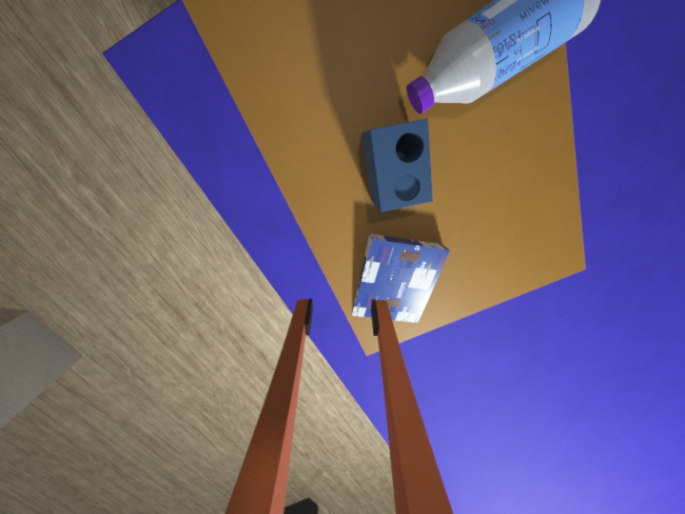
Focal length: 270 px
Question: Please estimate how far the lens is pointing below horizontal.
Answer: about 68 deg

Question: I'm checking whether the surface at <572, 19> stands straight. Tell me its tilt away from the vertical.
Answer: about 60 deg

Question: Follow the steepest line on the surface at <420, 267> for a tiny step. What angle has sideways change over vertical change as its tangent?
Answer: about 79 deg

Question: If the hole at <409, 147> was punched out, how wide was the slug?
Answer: about 3 cm

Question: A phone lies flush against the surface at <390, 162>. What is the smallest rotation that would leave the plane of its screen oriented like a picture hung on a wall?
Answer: about 90 deg

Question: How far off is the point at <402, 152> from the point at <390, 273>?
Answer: about 15 cm

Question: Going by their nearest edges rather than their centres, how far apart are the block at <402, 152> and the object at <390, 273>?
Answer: about 4 cm

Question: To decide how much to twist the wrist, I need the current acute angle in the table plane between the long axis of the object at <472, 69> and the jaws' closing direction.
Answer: about 32 deg

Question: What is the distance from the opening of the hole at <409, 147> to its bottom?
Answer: about 5 cm

